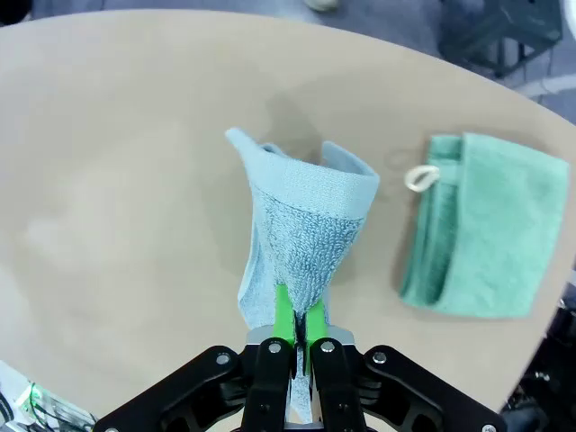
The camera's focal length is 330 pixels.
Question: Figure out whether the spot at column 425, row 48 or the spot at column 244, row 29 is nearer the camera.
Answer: The spot at column 244, row 29.

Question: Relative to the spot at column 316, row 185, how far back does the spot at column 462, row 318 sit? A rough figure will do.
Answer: 21cm.

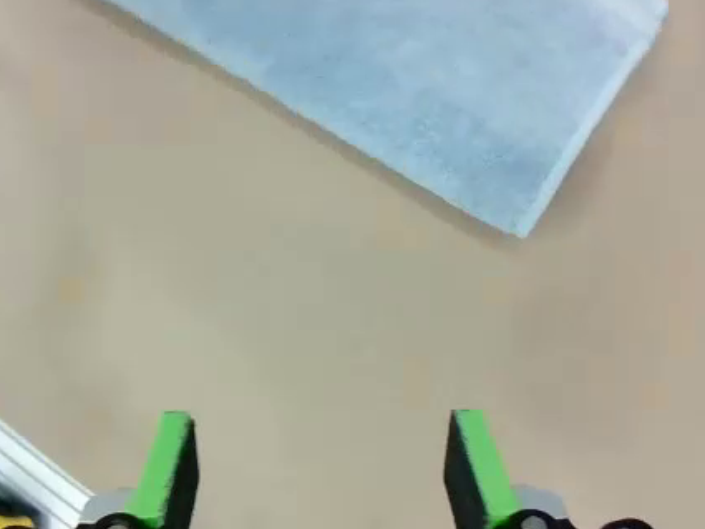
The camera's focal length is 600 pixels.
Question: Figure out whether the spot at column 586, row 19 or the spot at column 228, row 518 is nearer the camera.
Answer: The spot at column 586, row 19.

